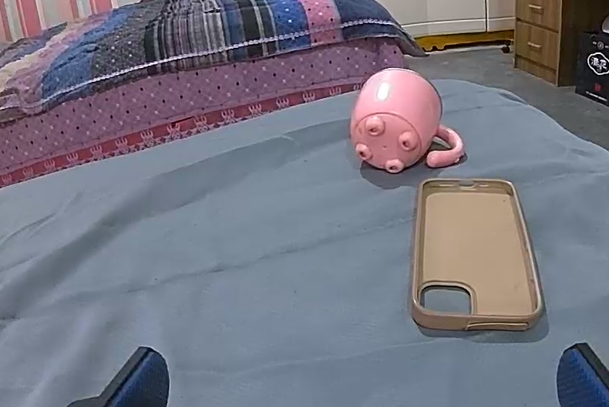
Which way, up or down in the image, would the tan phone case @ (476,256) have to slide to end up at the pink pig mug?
up

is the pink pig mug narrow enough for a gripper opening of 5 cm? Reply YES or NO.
NO

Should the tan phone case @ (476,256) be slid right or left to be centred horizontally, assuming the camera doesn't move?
left

